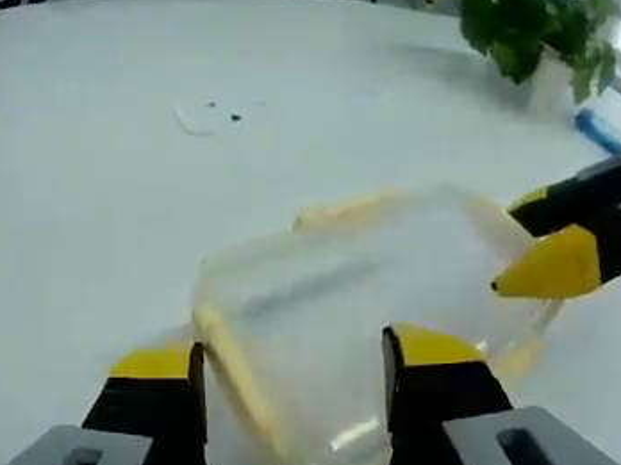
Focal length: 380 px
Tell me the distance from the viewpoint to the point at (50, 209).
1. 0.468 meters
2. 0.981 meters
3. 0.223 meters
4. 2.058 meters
3. 0.223 meters
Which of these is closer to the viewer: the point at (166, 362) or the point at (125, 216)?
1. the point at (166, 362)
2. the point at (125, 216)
1. the point at (166, 362)
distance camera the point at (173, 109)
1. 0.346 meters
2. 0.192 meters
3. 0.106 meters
1. 0.346 meters
